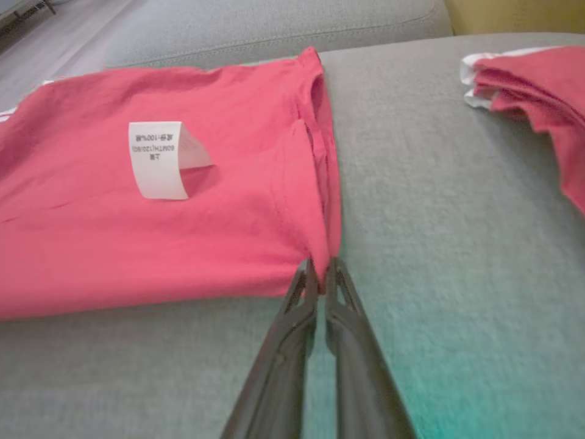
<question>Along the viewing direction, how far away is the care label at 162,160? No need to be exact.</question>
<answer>Close to 0.14 m.</answer>
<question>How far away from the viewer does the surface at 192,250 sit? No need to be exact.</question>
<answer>I'd estimate 0.13 m.</answer>
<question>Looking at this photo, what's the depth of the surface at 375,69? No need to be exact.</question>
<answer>Approximately 0.24 m.</answer>
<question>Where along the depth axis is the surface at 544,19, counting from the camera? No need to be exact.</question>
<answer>Maybe 0.33 m.</answer>
